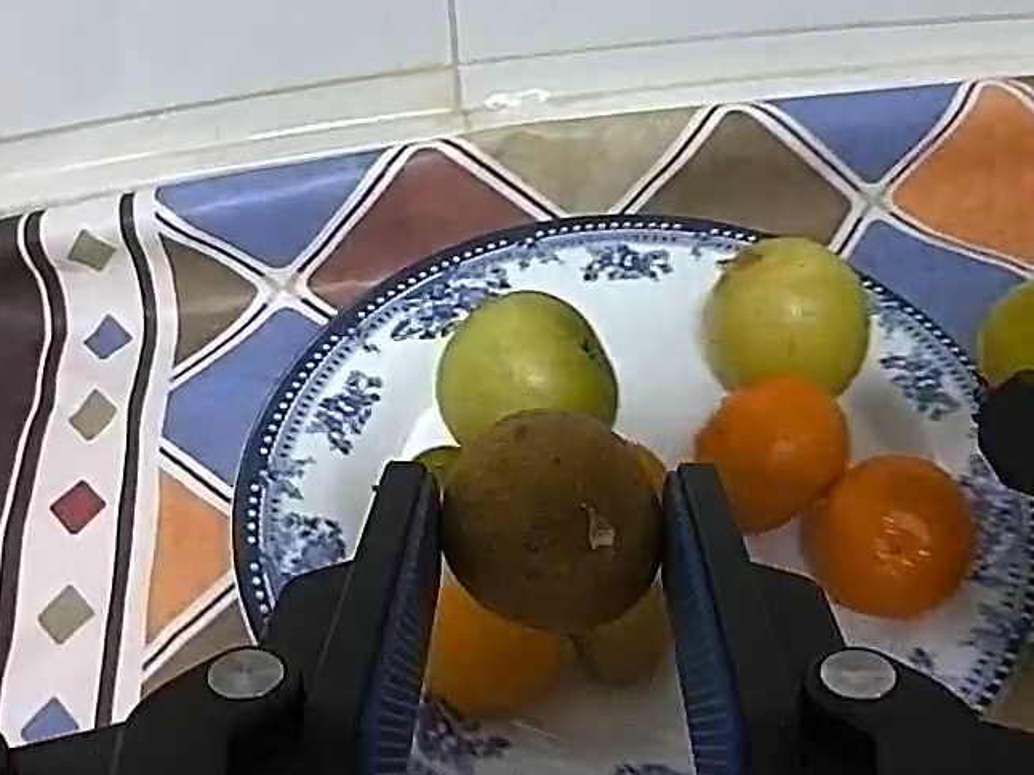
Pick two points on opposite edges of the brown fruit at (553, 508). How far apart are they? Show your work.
Actual span ≈ 2.6 cm
Edges: (543, 628), (562, 411)
Apparent span = √((562 - 543)² + (628 - 411)²) = 218 px
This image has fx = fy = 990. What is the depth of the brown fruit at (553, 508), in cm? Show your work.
Depth = focal length · actual span / apparent span = 990 · 2.6 / 218 = 11.8 cm
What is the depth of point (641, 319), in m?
0.316
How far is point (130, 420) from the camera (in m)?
0.286
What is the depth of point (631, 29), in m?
0.347
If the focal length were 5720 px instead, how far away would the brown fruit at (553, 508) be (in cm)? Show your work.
Depth = focal length · actual span / apparent span = 5720 · 2.6 / 218 = 68.2 cm
